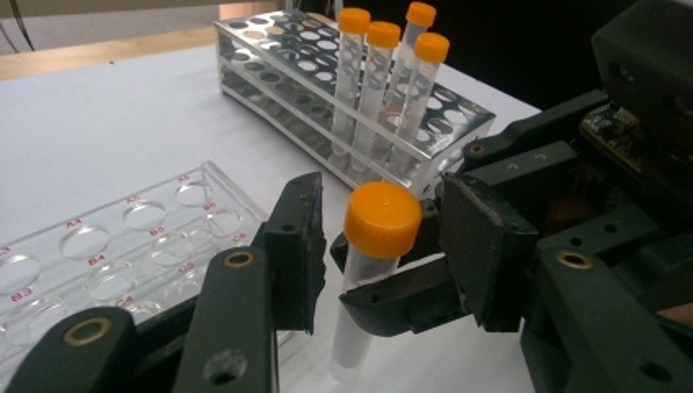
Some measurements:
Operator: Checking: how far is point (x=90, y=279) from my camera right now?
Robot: approx. 13.4 centimetres
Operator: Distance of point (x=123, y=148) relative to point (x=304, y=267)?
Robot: approx. 27.6 centimetres
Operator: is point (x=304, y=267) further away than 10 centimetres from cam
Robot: no
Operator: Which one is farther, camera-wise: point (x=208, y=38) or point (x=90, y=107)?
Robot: point (x=208, y=38)
